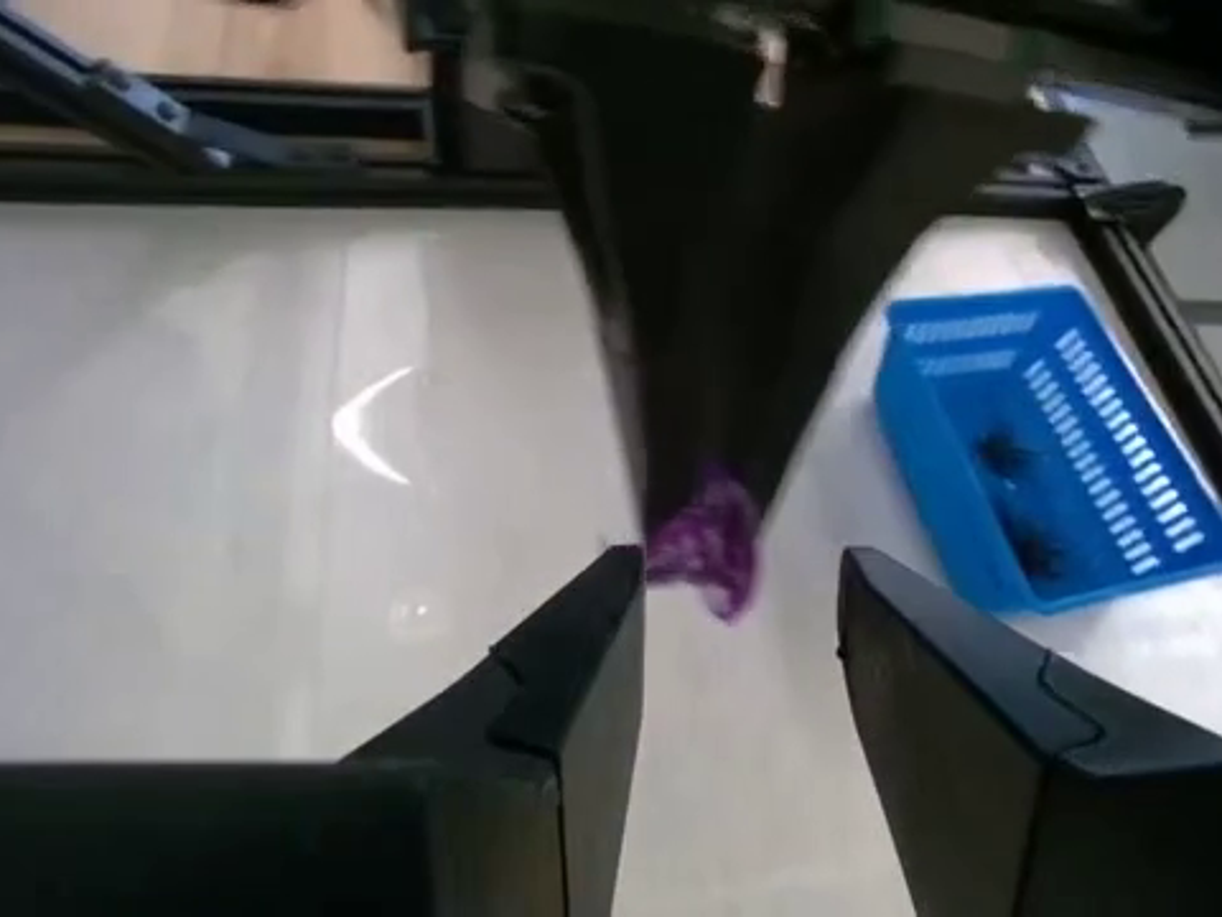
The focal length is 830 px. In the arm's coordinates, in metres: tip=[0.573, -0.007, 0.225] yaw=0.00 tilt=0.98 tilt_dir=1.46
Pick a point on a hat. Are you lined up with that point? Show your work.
Hat: pixel (706, 551)
Going straight down, the gripper lands at: (612, 866)
Gap right in the picture ≈ -0.006 m, after correcting for the viewing angle (in raw pixels, the point is right of the landing spot)
Gap up in the picture ≈ 0.011 m
Picture right, in the arm's axes = (cos(yaw), sin(yaw)) = (cos(0.00), sin(0.00)) = (1.000, 0.000)
Picture up, in the arm's axes = (-sin(yaw), cos(yaw)) = (0.000, 1.000)
Move = gap right · picture right + gap up · picture up = -0.006 · (1.000, 0.000) + 0.011 · (0.000, 1.000) = (-0.006, 0.011) m
Target = tip + move = (0.573, -0.007) + (-0.006, 0.011) = (0.567, 0.004) m
Length of the move = √((-0.006)² + 0.011²) = 0.013 m
Lined up (within 0.02 m)? 0.013 < 0.02, so yes
